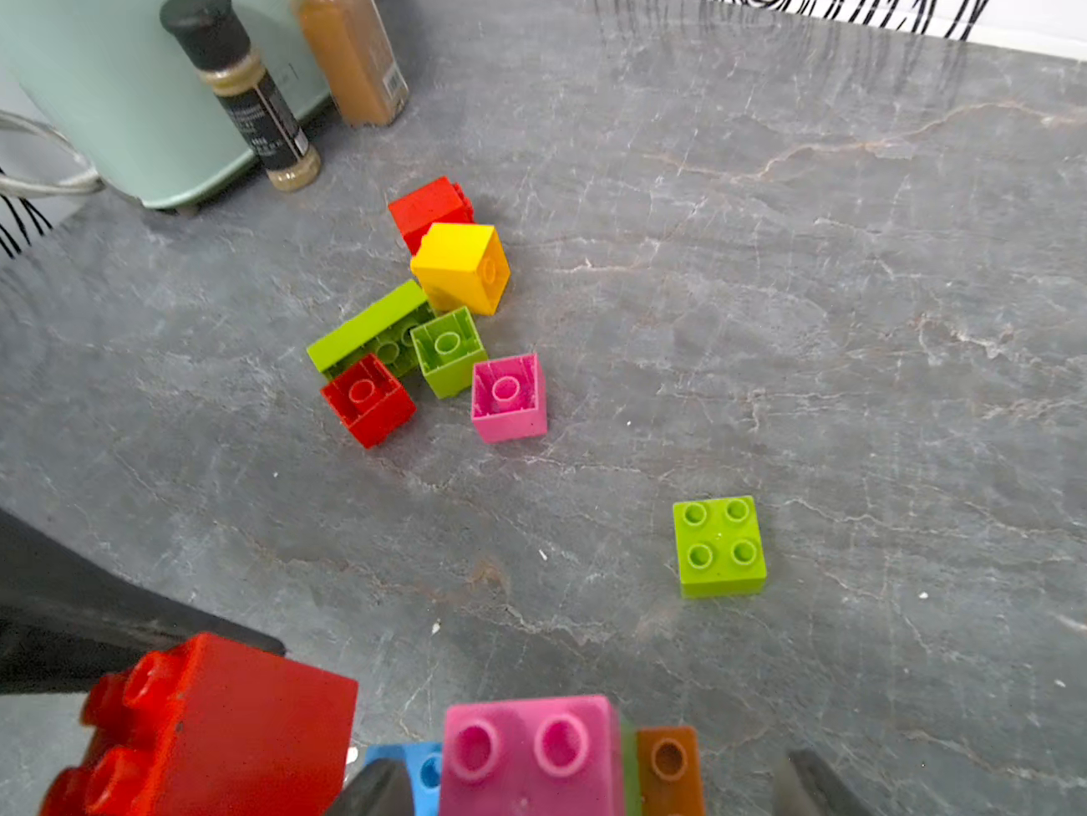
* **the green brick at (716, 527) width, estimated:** 1.2 inches
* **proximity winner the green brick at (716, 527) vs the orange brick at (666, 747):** the orange brick
